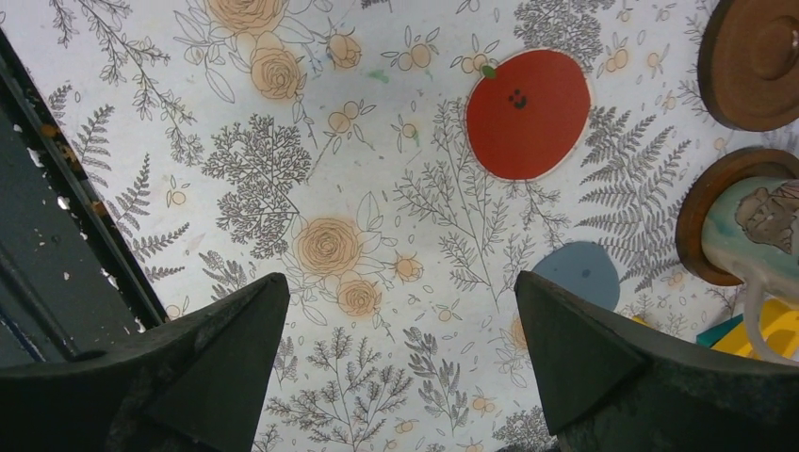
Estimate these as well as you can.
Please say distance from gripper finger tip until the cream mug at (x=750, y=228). The cream mug at (x=750, y=228) is 0.262 metres away.
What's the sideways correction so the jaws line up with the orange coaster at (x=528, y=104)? Probably 0.080 metres to the right.
